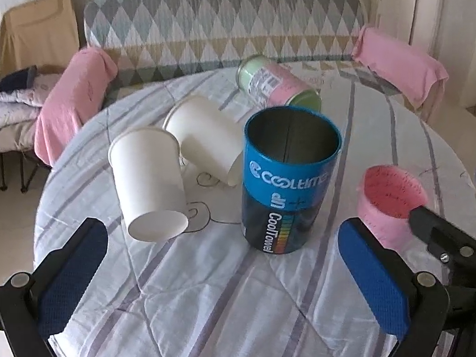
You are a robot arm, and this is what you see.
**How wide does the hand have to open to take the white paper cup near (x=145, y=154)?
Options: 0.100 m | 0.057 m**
0.057 m

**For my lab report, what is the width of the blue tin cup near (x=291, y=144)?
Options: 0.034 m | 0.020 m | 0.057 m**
0.057 m

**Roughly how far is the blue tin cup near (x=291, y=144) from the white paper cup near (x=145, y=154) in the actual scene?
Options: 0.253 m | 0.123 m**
0.123 m

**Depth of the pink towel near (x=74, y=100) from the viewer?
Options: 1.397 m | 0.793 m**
0.793 m

